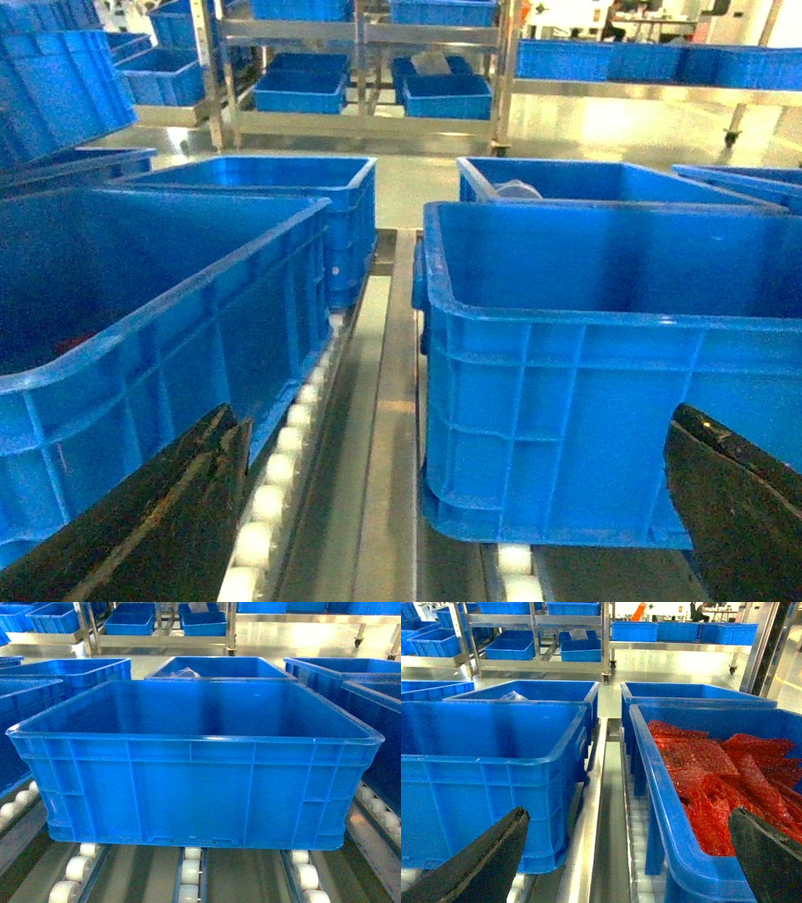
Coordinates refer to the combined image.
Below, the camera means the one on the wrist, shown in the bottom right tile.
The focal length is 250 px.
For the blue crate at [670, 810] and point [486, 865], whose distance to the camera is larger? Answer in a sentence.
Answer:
Between the blue crate at [670, 810] and point [486, 865], the more distant from the lens is the blue crate at [670, 810].
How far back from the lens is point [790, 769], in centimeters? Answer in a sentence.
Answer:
The camera sees point [790, 769] at a depth of 47.6 centimeters.
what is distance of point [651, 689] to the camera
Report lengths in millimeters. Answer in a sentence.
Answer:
The distance between the lens and point [651, 689] is 966 millimeters.
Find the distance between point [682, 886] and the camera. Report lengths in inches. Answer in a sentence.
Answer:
In camera coordinates, point [682, 886] has a depth of 5.8 inches.
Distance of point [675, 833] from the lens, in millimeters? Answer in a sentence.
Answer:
Along the camera's viewing axis, point [675, 833] is 168 millimeters out.
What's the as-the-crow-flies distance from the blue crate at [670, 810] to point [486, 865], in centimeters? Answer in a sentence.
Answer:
The straight-line distance between the blue crate at [670, 810] and point [486, 865] is 14.6 centimeters.
